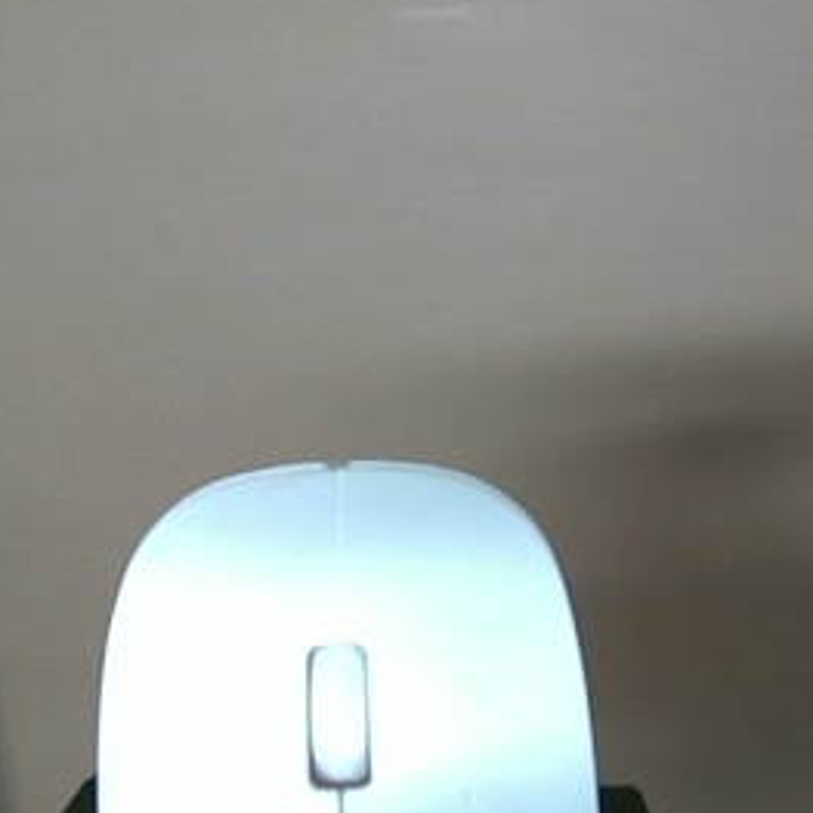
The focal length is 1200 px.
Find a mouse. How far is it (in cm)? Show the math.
Location: (347, 768)
Opposite edges: (99, 792), (594, 786)
Size in pixels = √((594 - 99)² + (792 - 786)²) = 495 px
True size ≈ 5.7 cm
Depth = focal length · true size / size in pixels = 1200 · 5.7 / 495 = 13.8 cm
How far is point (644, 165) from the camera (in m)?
0.288
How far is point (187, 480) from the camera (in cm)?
32.5
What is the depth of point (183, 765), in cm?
13.8
